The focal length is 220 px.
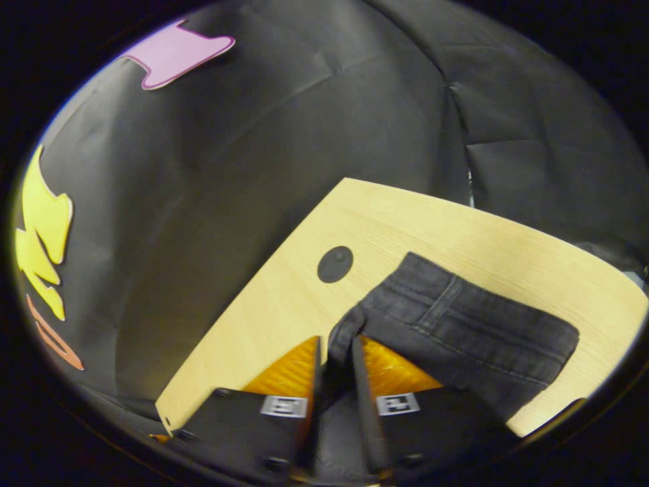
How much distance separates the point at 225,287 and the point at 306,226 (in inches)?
8.12

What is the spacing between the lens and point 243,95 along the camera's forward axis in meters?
0.239

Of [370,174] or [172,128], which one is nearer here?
[172,128]

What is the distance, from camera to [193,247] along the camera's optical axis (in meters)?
0.308

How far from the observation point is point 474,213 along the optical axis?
0.186 metres

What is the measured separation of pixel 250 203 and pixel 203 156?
12.1 cm

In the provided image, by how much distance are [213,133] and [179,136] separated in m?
0.054

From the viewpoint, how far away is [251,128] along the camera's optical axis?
0.279 m

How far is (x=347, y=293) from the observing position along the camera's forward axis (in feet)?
0.766

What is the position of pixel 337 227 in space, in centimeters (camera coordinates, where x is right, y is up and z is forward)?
(2.0, 2.7, 32.1)

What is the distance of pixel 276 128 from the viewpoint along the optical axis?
0.981ft

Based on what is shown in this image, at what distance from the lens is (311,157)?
1.178 ft

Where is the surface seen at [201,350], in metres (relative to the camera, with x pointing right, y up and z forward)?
(-0.275, -0.263, 0.363)

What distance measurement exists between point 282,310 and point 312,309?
0.056m

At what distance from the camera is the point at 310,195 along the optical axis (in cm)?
39.9

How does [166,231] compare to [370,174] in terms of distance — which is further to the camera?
[370,174]

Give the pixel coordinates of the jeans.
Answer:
(475,331)

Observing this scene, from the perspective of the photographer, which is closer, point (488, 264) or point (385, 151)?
point (488, 264)
